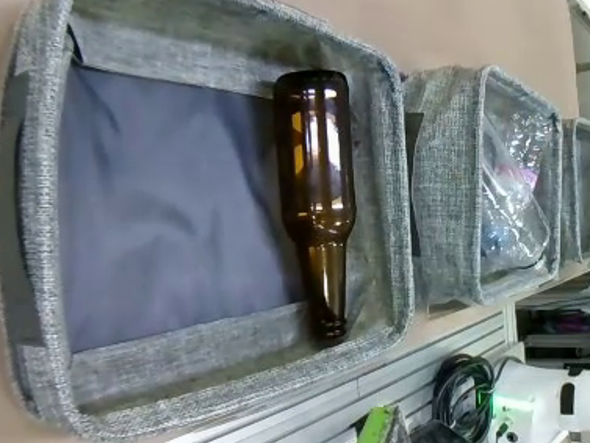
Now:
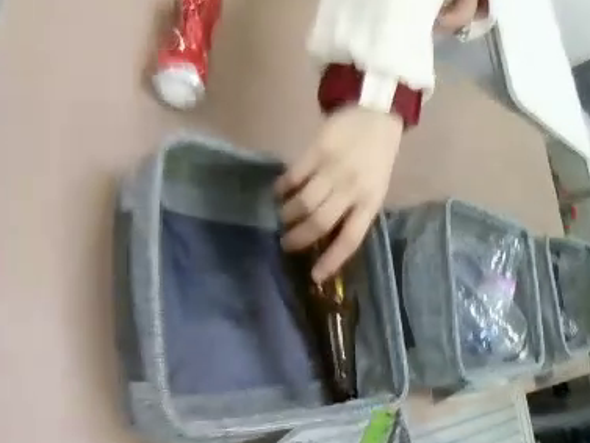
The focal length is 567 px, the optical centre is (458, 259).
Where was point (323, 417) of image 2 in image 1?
[303, 379]
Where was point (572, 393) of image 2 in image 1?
hidden
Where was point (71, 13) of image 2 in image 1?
out of view
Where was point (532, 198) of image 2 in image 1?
[553, 69]
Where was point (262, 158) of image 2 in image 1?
out of view
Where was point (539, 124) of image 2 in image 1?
out of view
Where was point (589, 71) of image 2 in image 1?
out of view
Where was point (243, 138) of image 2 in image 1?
out of view
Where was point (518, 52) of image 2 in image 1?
out of view
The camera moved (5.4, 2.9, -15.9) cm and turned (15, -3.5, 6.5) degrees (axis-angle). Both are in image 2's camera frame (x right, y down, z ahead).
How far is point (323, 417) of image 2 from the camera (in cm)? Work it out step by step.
In image 1: (303, 379)
Lens distortion: too large to triangulate
Estimated depth: about 46.1 cm
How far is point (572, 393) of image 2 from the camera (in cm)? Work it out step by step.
In image 1: hidden, so can't triangulate
Estimated depth: about 220.7 cm
